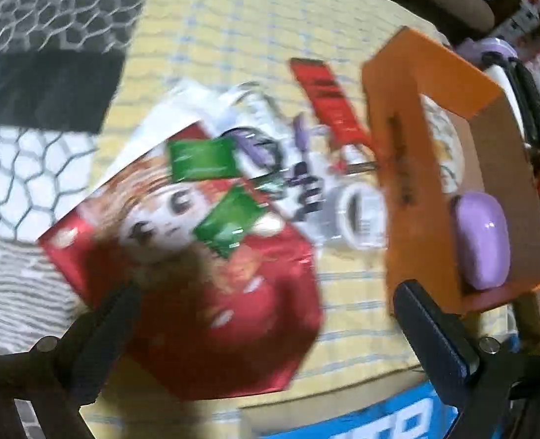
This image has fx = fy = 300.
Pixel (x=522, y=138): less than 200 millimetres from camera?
nope
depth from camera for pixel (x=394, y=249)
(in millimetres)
approx. 280 millimetres
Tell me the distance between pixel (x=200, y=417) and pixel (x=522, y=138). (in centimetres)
approx. 52.3 centimetres
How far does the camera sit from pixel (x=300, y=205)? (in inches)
approx. 10.5 inches
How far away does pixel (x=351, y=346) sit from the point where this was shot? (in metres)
approx. 0.258 metres
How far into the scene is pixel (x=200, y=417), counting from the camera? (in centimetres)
approx. 19.9 centimetres
